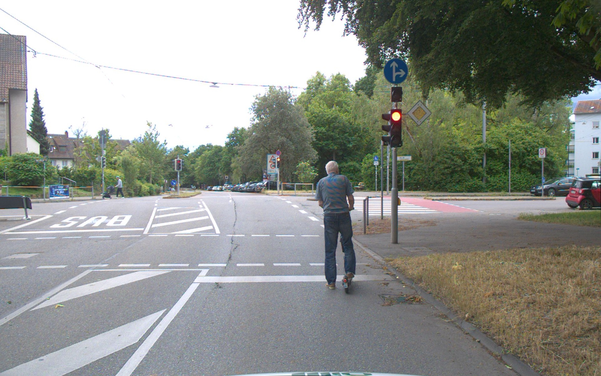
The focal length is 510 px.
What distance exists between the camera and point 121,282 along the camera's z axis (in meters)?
7.76

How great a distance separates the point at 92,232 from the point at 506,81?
1431 cm

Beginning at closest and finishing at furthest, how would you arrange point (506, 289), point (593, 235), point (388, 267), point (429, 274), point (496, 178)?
point (506, 289)
point (429, 274)
point (388, 267)
point (593, 235)
point (496, 178)

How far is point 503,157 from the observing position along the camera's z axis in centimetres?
4332

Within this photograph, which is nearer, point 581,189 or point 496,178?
point 581,189

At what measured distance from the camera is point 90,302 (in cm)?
642

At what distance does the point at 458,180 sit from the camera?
42522 mm

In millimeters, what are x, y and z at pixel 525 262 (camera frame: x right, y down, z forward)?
(3231, 1088, 7415)

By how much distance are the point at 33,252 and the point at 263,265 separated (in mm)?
5448

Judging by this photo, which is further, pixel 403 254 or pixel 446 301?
pixel 403 254

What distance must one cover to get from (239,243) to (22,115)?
3990 cm

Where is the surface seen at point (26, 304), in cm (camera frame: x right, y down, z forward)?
(-348, 142, 630)

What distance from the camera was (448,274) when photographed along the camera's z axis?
23.1ft

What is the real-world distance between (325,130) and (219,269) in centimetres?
5274

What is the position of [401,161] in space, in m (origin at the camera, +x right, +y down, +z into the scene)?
(8.42, -1.95, 44.15)

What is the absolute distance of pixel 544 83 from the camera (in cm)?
1758

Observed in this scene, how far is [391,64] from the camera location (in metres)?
12.0

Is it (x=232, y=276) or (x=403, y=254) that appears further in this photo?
(x=403, y=254)

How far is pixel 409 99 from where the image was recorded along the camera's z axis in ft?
142

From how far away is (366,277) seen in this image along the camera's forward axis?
8331 millimetres

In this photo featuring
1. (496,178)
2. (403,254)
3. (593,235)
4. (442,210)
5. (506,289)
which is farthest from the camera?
(496,178)

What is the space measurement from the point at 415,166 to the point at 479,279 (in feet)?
125

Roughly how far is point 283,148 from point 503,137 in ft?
68.3
